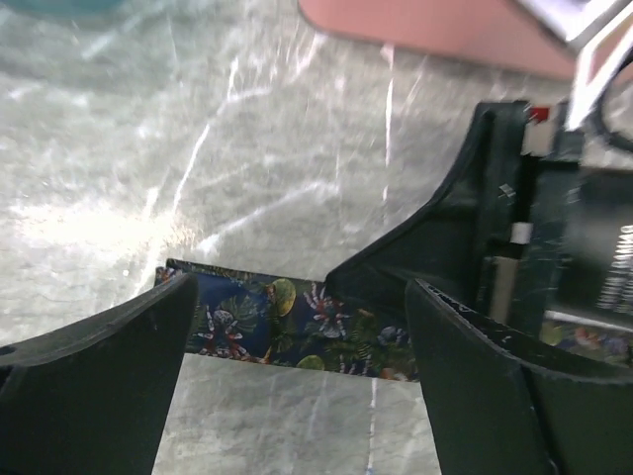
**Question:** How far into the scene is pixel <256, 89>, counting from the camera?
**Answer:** Around 24.8 cm.

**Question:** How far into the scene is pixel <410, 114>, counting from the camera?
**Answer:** Around 27.7 cm.

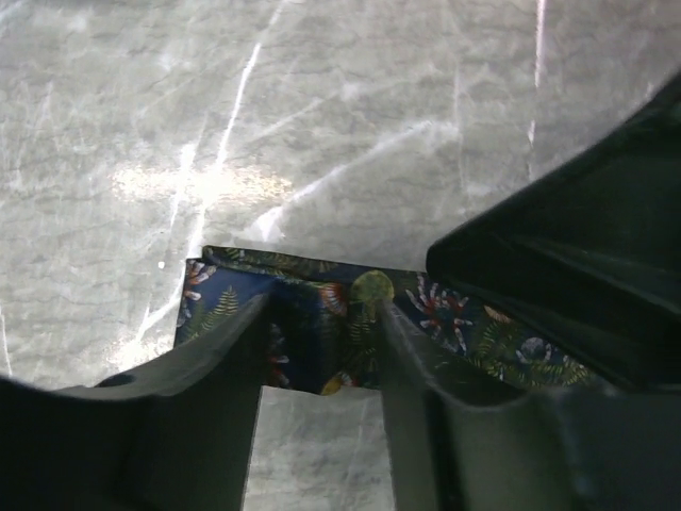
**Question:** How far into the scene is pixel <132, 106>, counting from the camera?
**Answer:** Around 16.8 cm.

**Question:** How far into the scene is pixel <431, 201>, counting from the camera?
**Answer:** Around 18.1 cm.

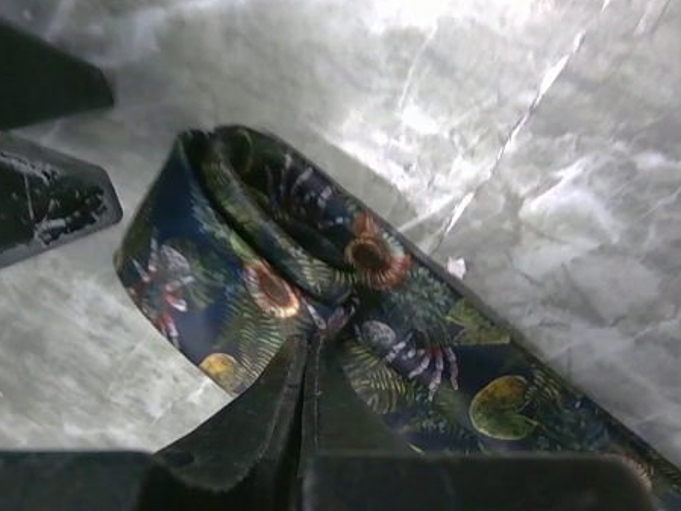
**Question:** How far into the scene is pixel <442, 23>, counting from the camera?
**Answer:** Around 15.7 cm.

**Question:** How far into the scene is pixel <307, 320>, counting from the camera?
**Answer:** Around 14.9 cm.

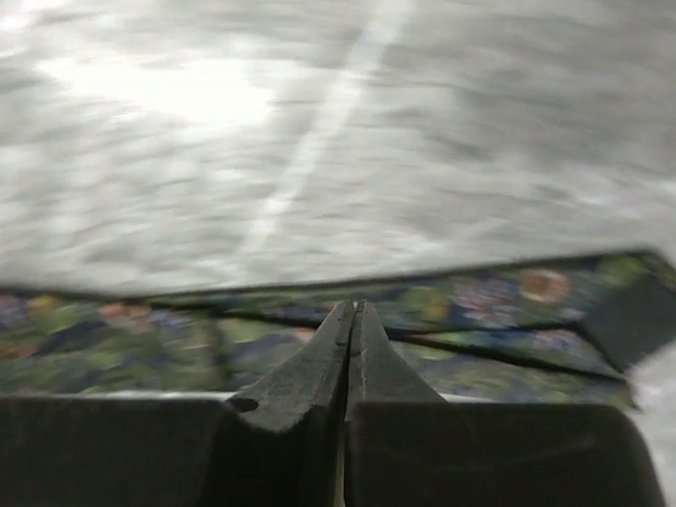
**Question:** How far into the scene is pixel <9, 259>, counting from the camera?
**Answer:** Around 24.0 cm.

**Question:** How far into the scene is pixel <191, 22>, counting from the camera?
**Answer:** Around 17.4 cm.

